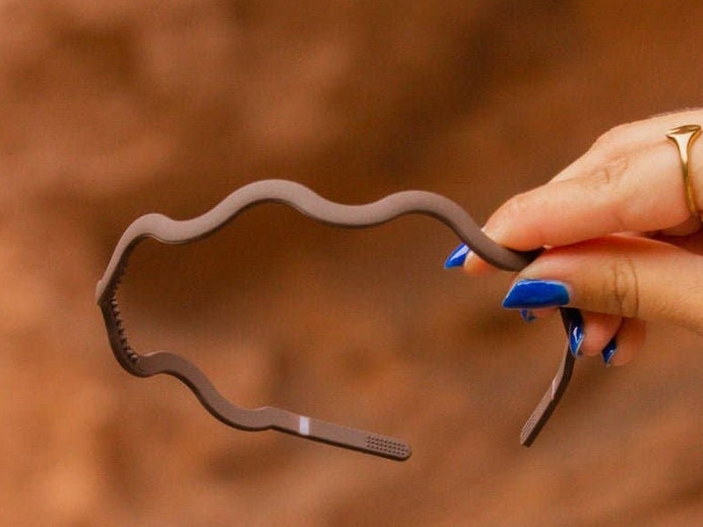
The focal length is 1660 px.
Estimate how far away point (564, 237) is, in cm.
42.6
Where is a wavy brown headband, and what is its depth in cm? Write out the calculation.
Pixel: (327, 216)
Opposite edges: (96, 293), (567, 314)
Apparent size = sqrt((567 - 96)**2 + (314 - 293)**2) = 471 px
True size ~ 12.5 cm
Depth = focal length * true size / apparent size = 1660 * 12.5 / 471 = 44.1 cm
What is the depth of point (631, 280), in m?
0.427
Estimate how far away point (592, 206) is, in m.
0.421
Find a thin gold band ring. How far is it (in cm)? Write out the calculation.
Pixel: (684, 150)
Opposite edges: (683, 126), (693, 214)
Apparent size = sqrt((693 - 683)**2 + (214 - 126)**2) = 89 px
True size ~ 2.3 cm
Depth = focal length * true size / apparent size = 1660 * 2.3 / 89 = 42.9 cm
